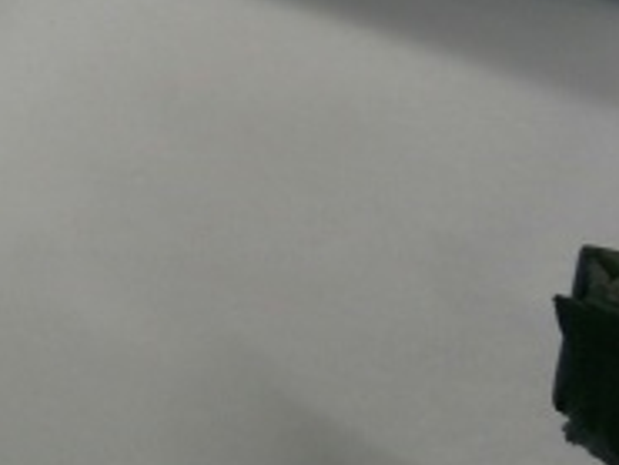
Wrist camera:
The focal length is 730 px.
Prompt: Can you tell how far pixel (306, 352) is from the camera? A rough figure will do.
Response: 0.15 m

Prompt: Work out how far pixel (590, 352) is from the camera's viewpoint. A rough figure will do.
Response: 0.09 m

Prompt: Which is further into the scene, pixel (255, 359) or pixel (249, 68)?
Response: Pixel (249, 68)

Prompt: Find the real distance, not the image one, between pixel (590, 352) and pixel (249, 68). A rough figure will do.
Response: 0.13 m

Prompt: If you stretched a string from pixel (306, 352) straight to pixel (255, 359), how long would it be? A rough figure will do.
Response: 0.01 m

